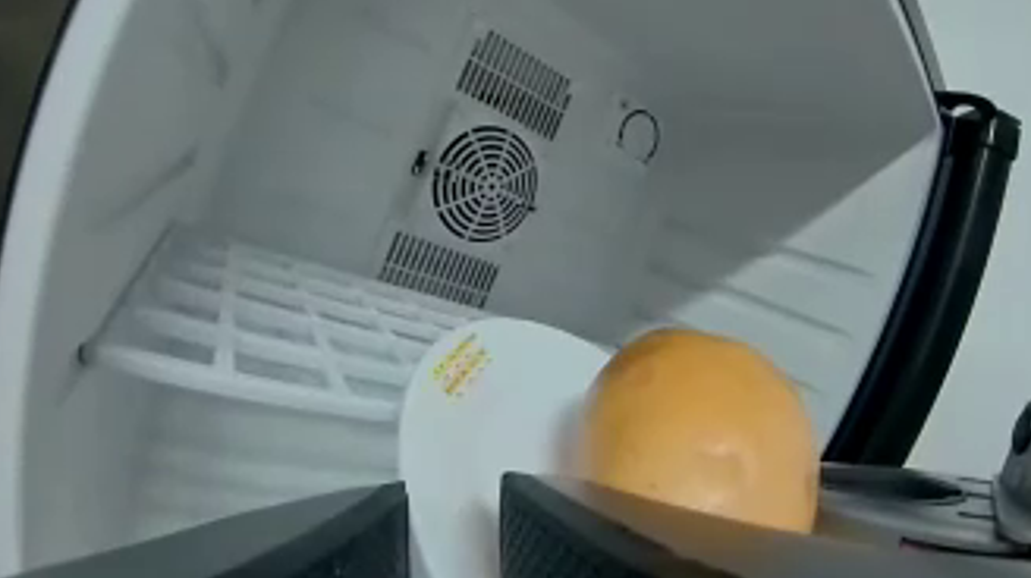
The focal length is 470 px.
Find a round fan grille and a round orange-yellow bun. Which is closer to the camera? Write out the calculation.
Round fan grille: at (485, 186), depth ~ 31.4 cm
Round orange-yellow bun: at (702, 431), depth ~ 11.6 cm
Depths: 11.6 < 31.4
Answer: round orange-yellow bun
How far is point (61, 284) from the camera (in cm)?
7.1
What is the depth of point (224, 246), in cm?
23.5
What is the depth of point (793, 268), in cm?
28.7
